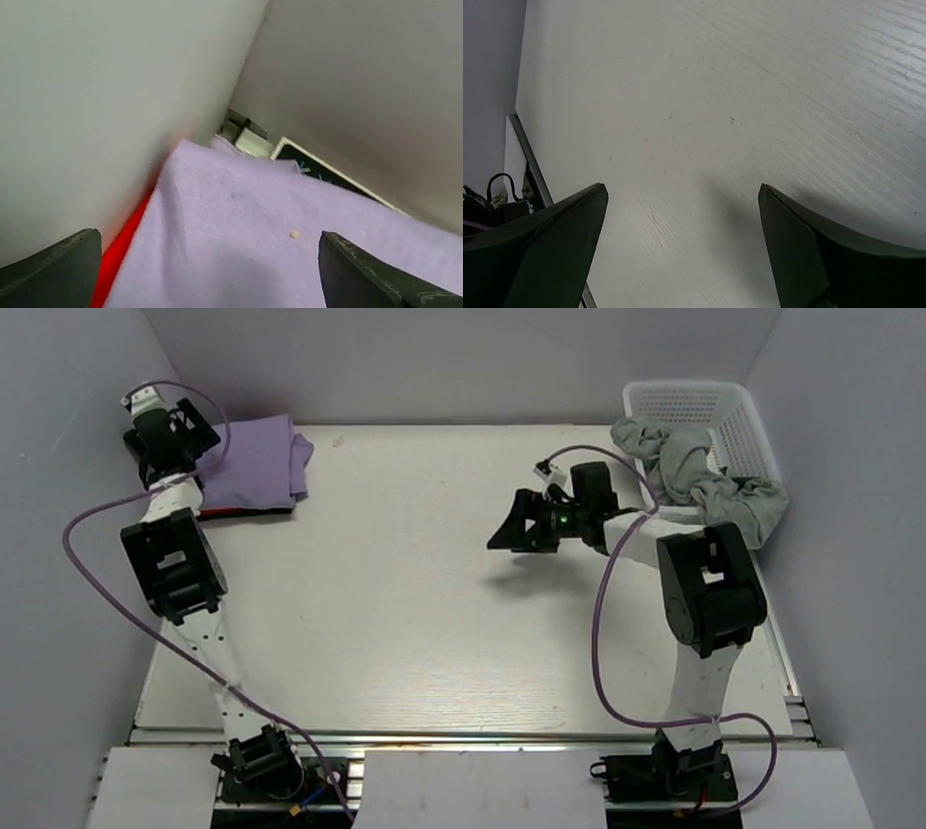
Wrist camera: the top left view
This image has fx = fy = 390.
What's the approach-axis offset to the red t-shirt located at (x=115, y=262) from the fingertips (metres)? Around 0.021 metres.
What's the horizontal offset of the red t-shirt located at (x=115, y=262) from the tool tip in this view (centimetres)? 5.1 centimetres to the left.
